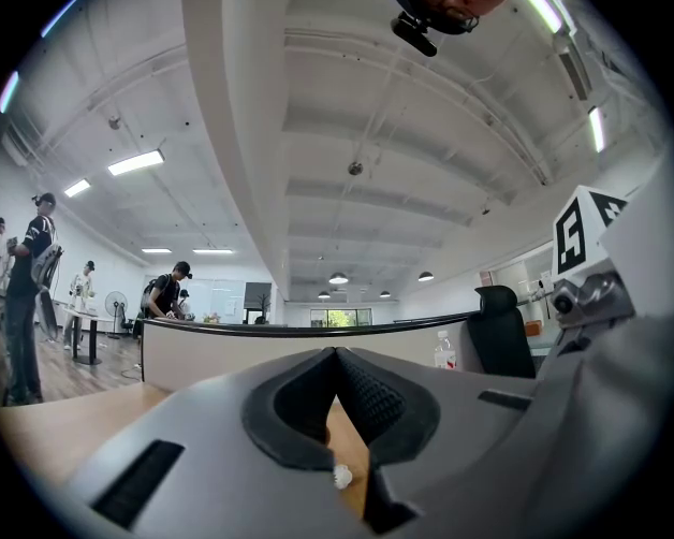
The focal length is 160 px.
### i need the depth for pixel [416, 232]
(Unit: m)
4.502 m.

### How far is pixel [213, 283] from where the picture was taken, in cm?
Estimated at 414.5 cm.

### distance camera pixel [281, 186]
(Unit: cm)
265.1 cm.

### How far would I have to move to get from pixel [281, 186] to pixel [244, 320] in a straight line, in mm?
Around 3599 mm, point to point.

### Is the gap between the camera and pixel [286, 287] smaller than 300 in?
yes

